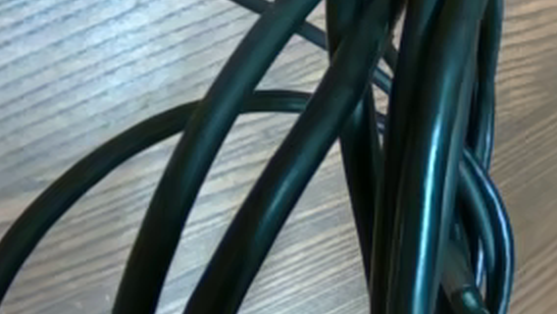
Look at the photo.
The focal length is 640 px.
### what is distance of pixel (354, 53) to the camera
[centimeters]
7.5cm

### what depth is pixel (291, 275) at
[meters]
0.368m

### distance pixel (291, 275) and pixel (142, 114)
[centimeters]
11.9cm

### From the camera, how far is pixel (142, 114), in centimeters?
34.6cm

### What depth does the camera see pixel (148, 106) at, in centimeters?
34.6cm

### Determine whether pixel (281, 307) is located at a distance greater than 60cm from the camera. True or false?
False

